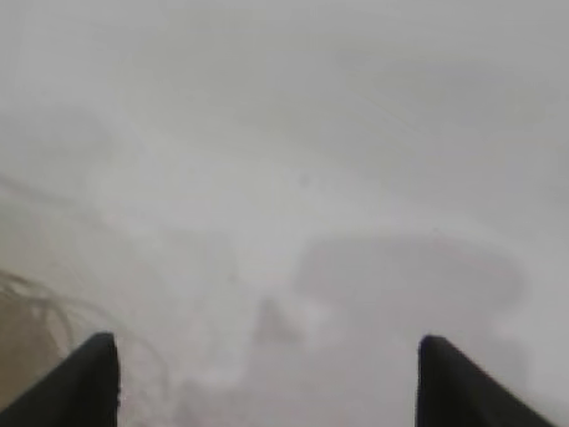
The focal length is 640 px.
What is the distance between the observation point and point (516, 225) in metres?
0.24

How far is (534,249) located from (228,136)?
0.426 ft

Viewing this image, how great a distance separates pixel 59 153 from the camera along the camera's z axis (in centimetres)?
28.4

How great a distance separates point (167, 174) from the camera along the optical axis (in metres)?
0.27

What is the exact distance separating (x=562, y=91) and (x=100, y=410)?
0.22m

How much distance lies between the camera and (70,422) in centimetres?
9.4

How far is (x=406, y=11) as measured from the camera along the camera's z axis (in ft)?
0.89

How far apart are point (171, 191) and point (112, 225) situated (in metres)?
0.03

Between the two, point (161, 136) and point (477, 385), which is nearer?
point (477, 385)

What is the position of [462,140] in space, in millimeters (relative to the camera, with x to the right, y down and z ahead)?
(70, -29, 255)

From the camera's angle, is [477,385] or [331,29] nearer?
[477,385]

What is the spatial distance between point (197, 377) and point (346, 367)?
5.9cm

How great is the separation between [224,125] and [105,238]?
0.07 metres

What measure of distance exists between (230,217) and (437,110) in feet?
0.31

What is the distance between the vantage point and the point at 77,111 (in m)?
0.29

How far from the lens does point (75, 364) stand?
4.11 inches

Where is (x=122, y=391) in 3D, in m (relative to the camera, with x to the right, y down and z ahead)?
(-0.065, 0.072, 0.256)

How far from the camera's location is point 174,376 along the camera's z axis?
25.4 cm

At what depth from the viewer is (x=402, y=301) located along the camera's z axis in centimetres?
24.5

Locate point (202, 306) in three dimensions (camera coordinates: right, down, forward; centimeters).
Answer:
(-3.3, 3.8, 25.8)
